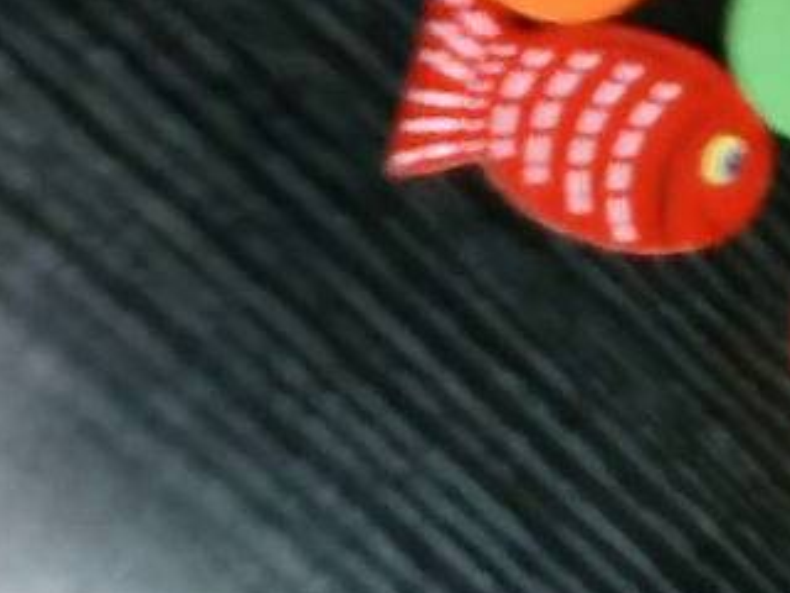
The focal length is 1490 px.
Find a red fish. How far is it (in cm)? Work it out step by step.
Pixel: (606, 127)
Edge pixels: (414, 67), (766, 188)
Span in pixels = √((766 − 414)² + (188 − 67)²) = 372 px
Real span ≈ 3.9 cm
Depth = focal length × real span / span in pixels = 1490 × 3.9 / 372 = 15.6 cm
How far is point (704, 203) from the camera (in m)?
0.158
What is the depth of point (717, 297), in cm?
17.2
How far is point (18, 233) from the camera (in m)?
0.170
